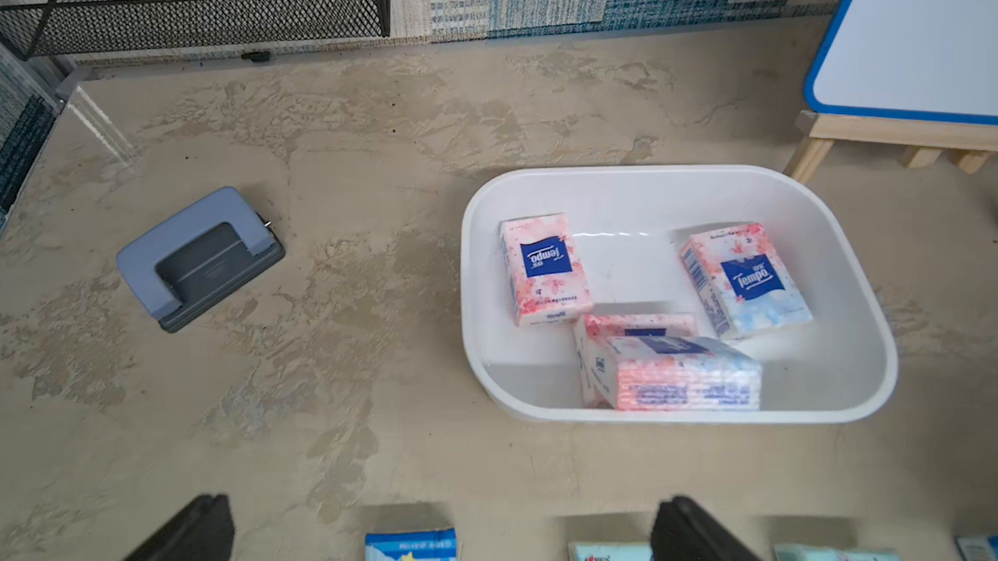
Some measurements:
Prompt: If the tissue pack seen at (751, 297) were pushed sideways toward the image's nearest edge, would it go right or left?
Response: Right

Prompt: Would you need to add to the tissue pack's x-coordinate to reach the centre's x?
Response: No

